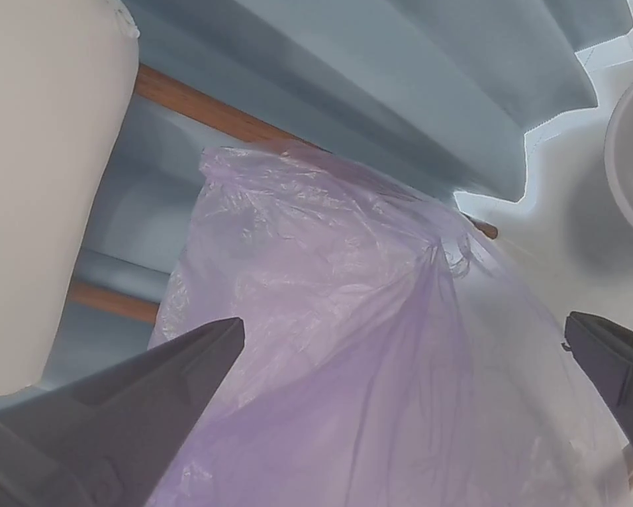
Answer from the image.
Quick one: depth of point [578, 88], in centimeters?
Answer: 40
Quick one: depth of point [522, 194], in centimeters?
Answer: 53
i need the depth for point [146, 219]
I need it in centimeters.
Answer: 45
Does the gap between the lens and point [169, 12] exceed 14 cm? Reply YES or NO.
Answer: YES
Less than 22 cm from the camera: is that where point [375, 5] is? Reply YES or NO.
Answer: NO
